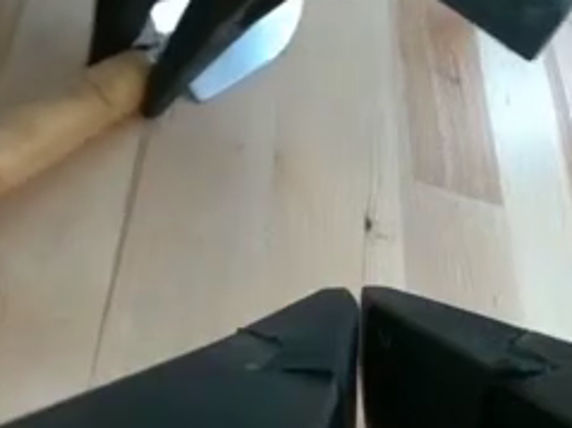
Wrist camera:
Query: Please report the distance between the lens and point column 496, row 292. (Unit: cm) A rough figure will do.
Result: 26 cm
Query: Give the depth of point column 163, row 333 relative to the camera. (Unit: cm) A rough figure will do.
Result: 20 cm
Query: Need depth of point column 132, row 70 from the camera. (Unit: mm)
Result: 227 mm
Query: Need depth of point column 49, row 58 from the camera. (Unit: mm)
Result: 238 mm
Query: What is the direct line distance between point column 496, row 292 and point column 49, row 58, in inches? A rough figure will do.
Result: 6 in
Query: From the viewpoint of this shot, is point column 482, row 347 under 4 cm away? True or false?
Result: false
